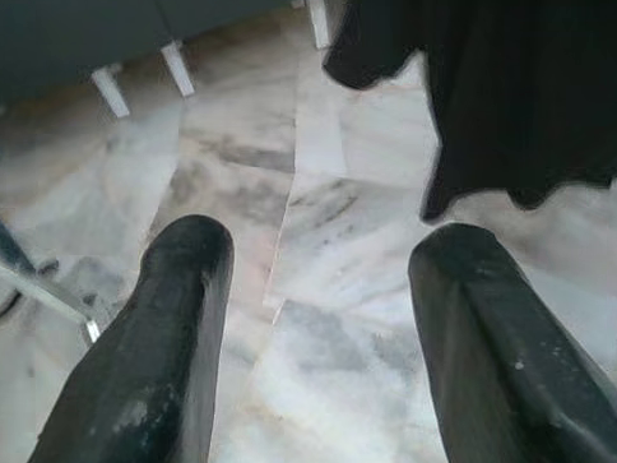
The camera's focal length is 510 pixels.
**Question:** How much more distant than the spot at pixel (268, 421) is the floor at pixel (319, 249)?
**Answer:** 7.1 inches

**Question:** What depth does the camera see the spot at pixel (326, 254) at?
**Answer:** 38.8 inches

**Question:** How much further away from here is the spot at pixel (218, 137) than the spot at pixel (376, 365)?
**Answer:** 15.5 inches

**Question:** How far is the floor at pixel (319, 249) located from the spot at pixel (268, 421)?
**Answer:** 13.2 inches

